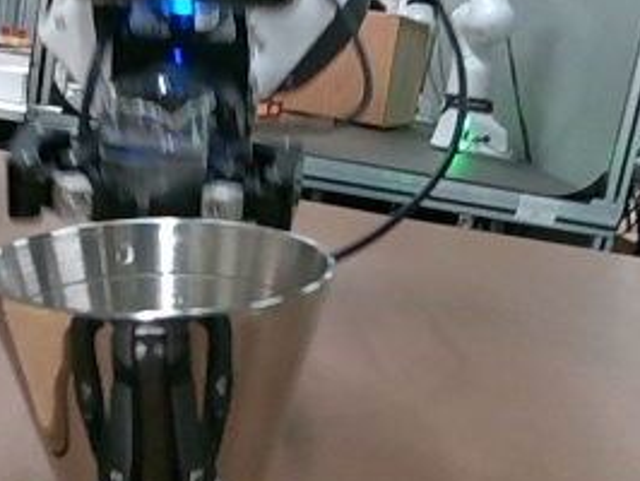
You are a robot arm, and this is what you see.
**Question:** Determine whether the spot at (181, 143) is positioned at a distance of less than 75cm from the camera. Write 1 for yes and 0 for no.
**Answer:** 1

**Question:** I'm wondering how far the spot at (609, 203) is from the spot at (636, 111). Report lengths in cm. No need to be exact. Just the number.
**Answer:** 19

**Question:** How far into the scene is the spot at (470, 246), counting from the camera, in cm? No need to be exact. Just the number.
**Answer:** 118

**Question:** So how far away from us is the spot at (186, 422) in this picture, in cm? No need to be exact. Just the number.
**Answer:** 10

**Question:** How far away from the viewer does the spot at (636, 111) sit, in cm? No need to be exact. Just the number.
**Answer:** 191

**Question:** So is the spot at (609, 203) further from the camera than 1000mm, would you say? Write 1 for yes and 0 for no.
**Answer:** 1

